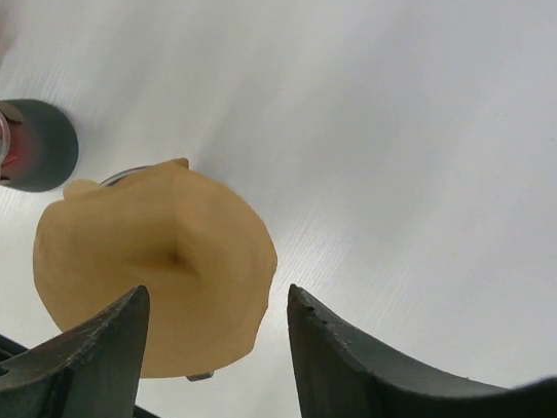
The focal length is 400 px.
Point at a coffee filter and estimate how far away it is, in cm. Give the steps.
Position in the image: (157, 268)
Edges: (52, 203), (260, 324)
Span in the image = √((260 − 52)² + (324 − 203)²) = 241 px
Physical span ≈ 10.6 cm
Depth = focal length × physical span ÷ span in the image = 400 × 10.6 ÷ 241 = 17.6 cm
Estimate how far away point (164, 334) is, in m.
0.17
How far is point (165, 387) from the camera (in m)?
0.44
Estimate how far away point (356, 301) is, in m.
0.42
